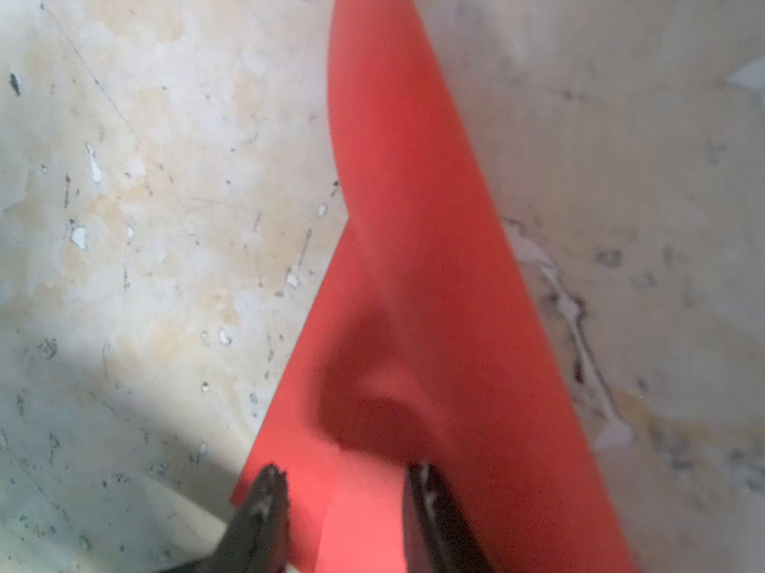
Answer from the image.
Query: Checking alignment with the red sheet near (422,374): does the arm go left or right?
Result: right
Query: how far up or down should you move the gripper, in its own frame, to line up on the red sheet, in centimetres?
Result: up by 2.5 cm
